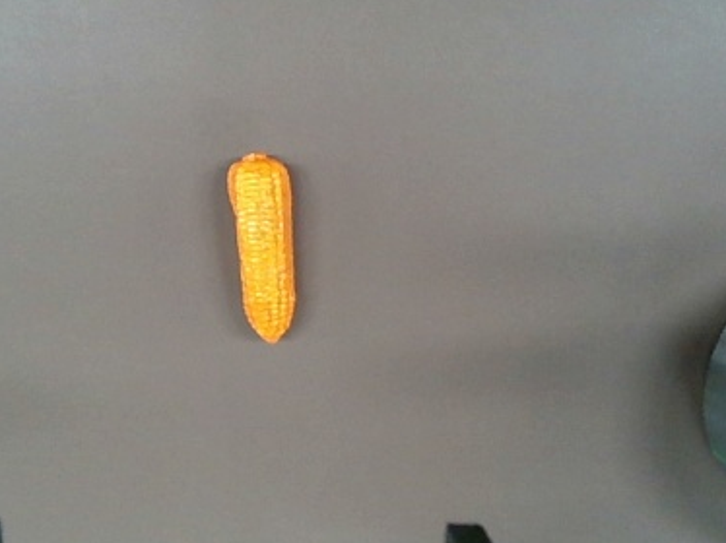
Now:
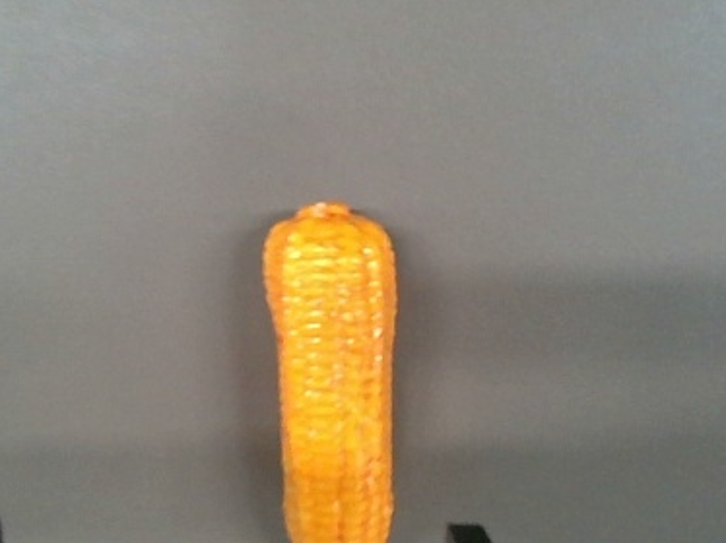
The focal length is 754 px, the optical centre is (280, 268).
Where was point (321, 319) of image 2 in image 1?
[254, 207]
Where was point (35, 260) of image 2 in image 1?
[114, 188]
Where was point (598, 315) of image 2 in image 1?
[394, 202]
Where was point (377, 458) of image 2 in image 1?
[285, 272]
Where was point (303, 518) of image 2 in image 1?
[252, 302]
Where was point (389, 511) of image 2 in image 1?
[293, 299]
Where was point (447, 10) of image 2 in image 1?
[311, 56]
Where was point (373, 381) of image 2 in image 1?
[280, 235]
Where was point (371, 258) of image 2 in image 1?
[276, 178]
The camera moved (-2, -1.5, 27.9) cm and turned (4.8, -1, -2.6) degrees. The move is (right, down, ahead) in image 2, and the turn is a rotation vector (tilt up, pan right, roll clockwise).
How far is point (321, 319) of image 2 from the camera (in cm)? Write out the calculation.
Same point in image 1: (254, 207)
Lens distortion: small
Without the rotation = (254, 207) rotated by (-4.8, 1, 2.6) degrees = (269, 269)
Shift in x = 269 - 321 = -52 px
Pixels from centre = 269 - 280 = -11 px
Depth = (focal length × move right - pixels from centre × move ahead) / shift = (754 × (-2) - (-11) × 27.9) / (-52) = (-1508 - (-306.9)) / (-52) = -1201.1 / (-52) = 23.1 cm
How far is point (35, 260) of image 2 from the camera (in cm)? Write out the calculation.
Same point in image 1: (114, 188)
Lens distortion: small
Without the rotation = (114, 188) rotated by (-4.8, 1, 2.6) degrees = (131, 245)
Shift in x = 131 - 35 = 96 px
Pixels from centre = 131 - 280 = -149 px
Depth = (focal length × move right - pixels from centre × move ahead) / shift = (754 × (-2) - (-149) × 27.9) / 96 = (-1508 - (-4157.1)) / 96 = 2649.1 / 96 = 27.6 cm
